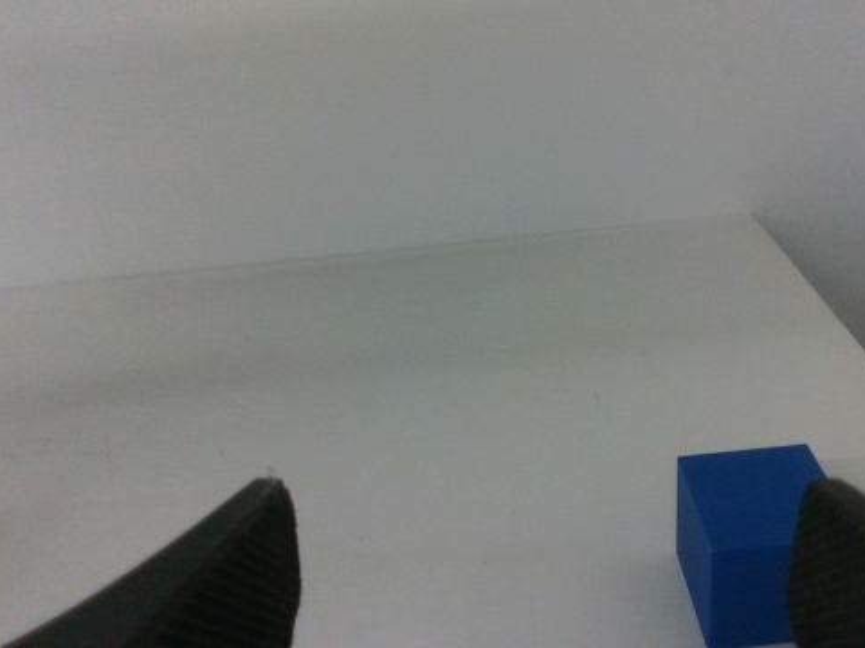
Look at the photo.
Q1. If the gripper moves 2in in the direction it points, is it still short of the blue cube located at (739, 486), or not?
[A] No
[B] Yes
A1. [B]

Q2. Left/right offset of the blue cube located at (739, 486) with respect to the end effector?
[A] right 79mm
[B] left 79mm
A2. [A]

